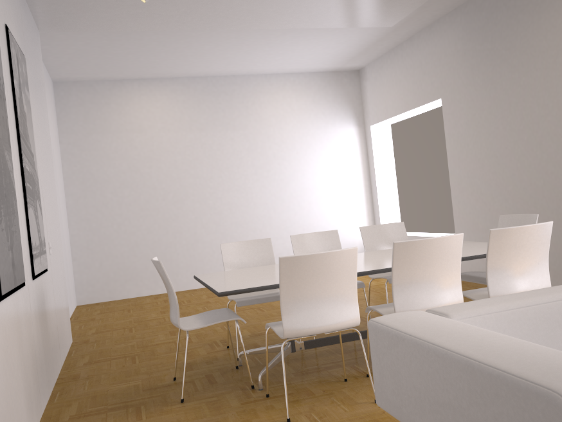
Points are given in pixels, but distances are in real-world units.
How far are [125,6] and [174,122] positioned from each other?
150 inches

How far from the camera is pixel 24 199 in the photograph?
3944mm

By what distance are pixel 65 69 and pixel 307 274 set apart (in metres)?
6.45

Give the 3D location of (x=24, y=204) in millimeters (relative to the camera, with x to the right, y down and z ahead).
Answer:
(-1772, -42, 3940)

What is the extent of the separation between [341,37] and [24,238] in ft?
18.6

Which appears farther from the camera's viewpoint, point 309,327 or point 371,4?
point 371,4

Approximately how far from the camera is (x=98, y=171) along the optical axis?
904 cm

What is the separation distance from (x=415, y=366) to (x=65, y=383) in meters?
3.81

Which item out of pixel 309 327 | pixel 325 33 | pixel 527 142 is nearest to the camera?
pixel 309 327

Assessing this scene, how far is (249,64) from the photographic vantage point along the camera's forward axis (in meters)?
9.02

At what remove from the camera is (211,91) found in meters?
9.55

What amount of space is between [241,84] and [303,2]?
12.4 feet

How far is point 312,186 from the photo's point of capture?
32.8ft

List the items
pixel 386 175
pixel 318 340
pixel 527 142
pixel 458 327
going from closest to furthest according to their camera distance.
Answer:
pixel 458 327, pixel 318 340, pixel 527 142, pixel 386 175

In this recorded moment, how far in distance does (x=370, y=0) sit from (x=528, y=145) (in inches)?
92.8

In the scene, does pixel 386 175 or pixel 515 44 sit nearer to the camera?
pixel 515 44

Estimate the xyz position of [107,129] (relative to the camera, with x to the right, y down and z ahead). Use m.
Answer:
(-2.76, -1.30, 9.09)

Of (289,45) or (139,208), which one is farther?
(139,208)

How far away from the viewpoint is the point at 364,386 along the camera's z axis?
3661mm

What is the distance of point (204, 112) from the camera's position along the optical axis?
952 cm

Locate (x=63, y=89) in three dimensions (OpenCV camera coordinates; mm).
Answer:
(-3394, -1896, 8924)

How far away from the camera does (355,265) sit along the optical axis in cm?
331

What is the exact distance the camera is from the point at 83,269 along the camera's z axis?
29.4ft
